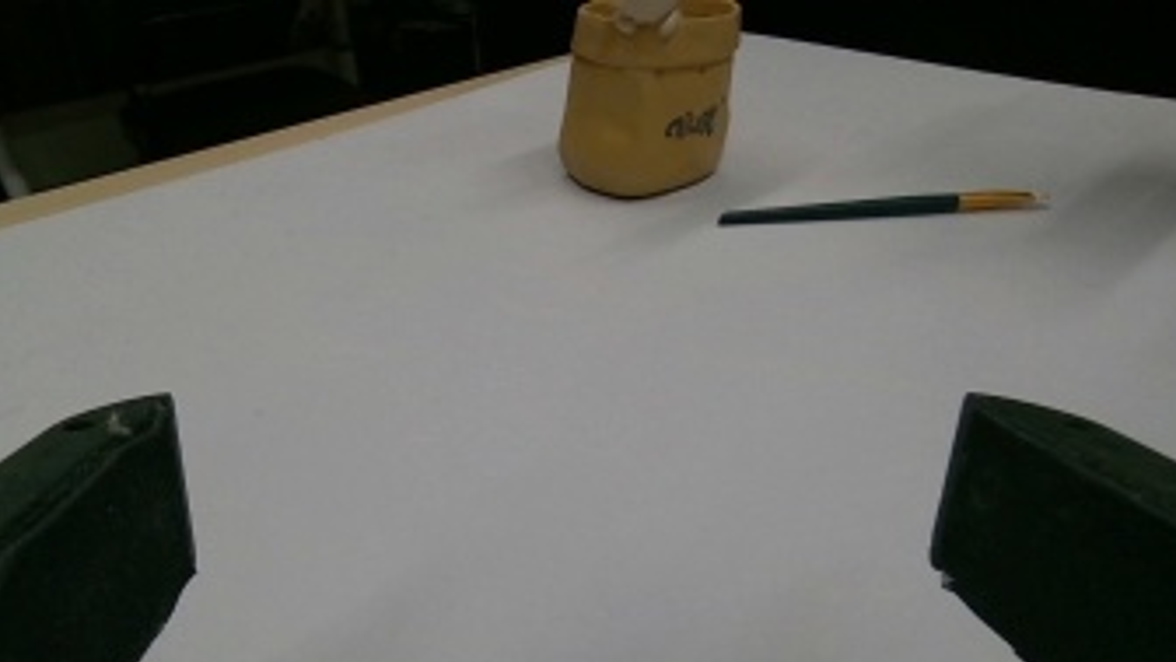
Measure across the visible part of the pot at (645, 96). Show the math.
Physical size: about 7.5 cm
Edges: (569, 87), (725, 105)
Apparent size = sqrt((725 - 569)^2 + (105 - 87)^2) = 157 px
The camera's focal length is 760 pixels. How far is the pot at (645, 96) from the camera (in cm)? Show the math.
Depth = focal length * physical size / apparent size = 760 * 7.5 / 157 = 36.3 cm
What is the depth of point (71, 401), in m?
0.26
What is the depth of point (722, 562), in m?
0.19
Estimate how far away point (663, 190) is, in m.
0.37
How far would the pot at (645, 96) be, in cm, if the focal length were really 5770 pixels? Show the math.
Depth = focal length * physical size / apparent size = 5770 * 7.5 / 157 = 275.6 cm
